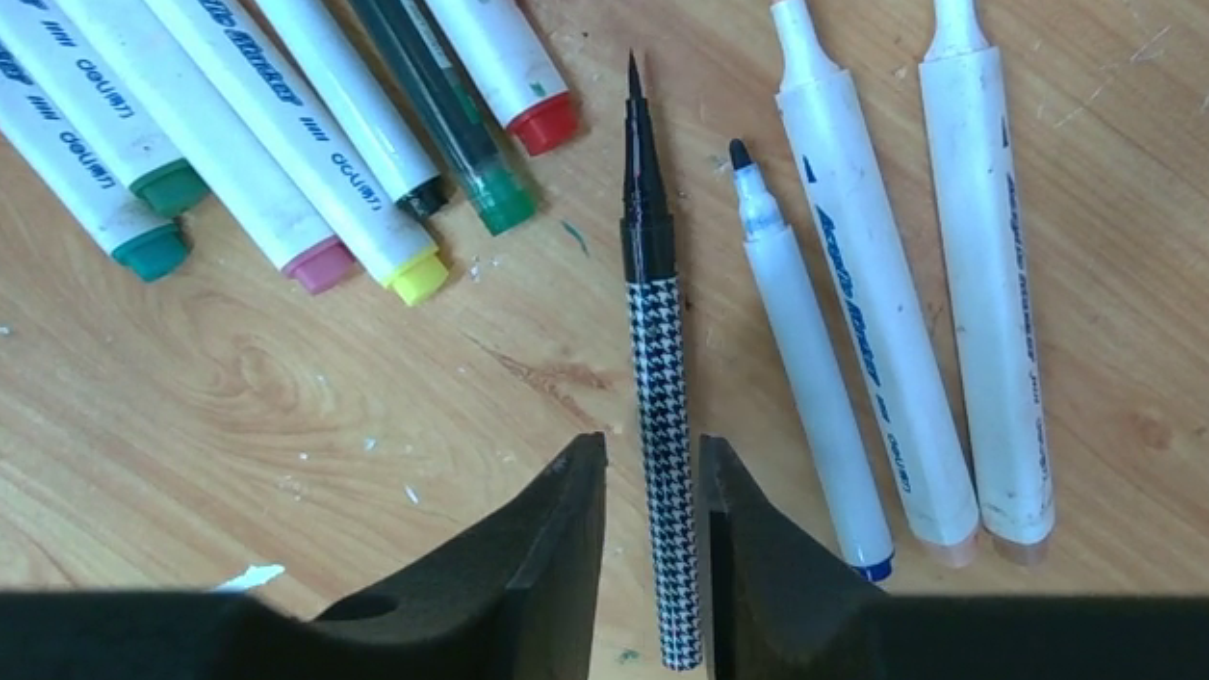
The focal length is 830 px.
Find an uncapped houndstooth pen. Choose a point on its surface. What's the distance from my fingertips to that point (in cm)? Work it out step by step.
Where the fingertips would meet: at (650, 459), depth: about 14.9 cm
Uncapped houndstooth pen: at (665, 374), depth: about 14.9 cm
Ahead = object depth - fingertip depth = 14.9 - 14.9 = 0.0 cm
Right of the fingertips: about 0.3 cm
Down from the fingertips: about -1.5 cm
Total distance = sqrt(ahead^2 + right^2 + down^2) = sqrt(0.0^2 + 0.3^2 + (-1.5)^2) = 1.5 cm
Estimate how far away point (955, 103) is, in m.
0.131
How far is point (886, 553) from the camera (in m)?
0.162
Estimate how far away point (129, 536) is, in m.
0.191
